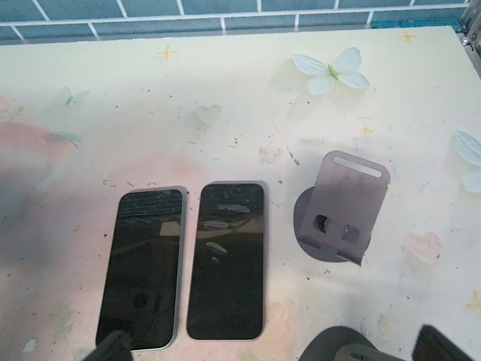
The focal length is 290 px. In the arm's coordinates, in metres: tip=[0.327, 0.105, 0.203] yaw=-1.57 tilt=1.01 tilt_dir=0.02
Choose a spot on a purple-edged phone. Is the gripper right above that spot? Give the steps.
Purple-edged phone: pixel (228, 260)
Spot straight below the gripper: (270, 356)
Gap right in the picture ≈ -0.041 m
Gap up in the picture ≈ 0.078 m
Picture right, in the arm's axes = (cos(yaw), sin(yaw)) = (cos(-1.57), sin(-1.57)) = (0.001, -1.000)
Picture up, in the arm's axes = (-sin(yaw), cos(yaw)) = (1.000, 0.001)
Move = gap right × picture right + gap up × picture up = -0.041 × (0.001, -1.000) + 0.078 × (1.000, 0.001) = (0.078, 0.041) m
Goal = tip + move = (0.327, 0.105) + (0.078, 0.041) = (0.405, 0.146) m
Distance to move = √(0.078² + 0.041²) = 0.088 m
Lined up (within 0.02 m)? 0.088 ≥ 0.02, so no
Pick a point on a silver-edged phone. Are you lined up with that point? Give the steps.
Silver-edged phone: pixel (143, 264)
Spot straight below the gripper: (270, 356)
Gap right in the picture ≈ -0.126 m
Gap up in the picture ≈ 0.075 m
Picture right, in the arm's axes = (cos(yaw), sin(yaw)) = (cos(-1.57), sin(-1.57)) = (0.001, -1.000)
Picture up, in the arm's axes = (-sin(yaw), cos(yaw)) = (1.000, 0.001)
Move = gap right × picture right + gap up × picture up = -0.126 × (0.001, -1.000) + 0.075 × (1.000, 0.001) = (0.075, 0.126) m
Goal = tip + move = (0.327, 0.105) + (0.075, 0.126) = (0.402, 0.231) m
Distance to move = √(0.075² + 0.126²) = 0.147 m
Lined up (within 0.02 m)? 0.147 ≥ 0.02, so no
